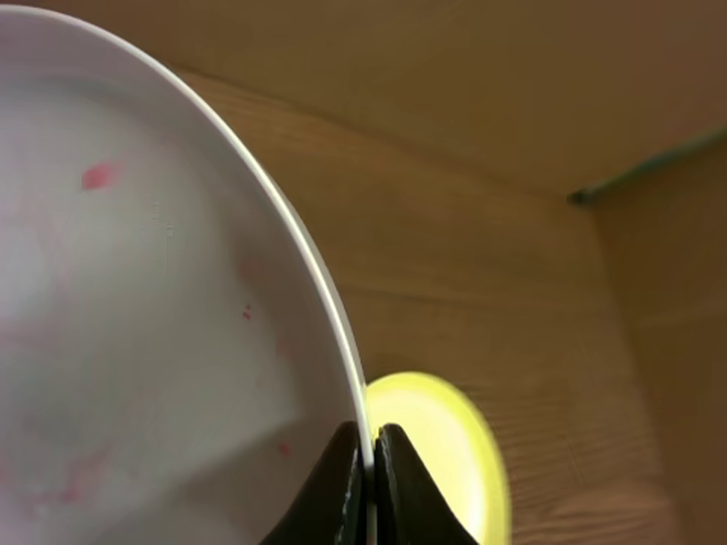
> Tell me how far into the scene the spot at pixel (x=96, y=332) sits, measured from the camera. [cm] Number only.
11.6
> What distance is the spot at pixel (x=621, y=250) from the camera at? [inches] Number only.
26.5
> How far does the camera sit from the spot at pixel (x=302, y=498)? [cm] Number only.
6.5
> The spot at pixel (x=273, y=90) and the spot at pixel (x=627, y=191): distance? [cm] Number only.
51.0
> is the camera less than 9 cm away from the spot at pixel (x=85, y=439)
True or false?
False.
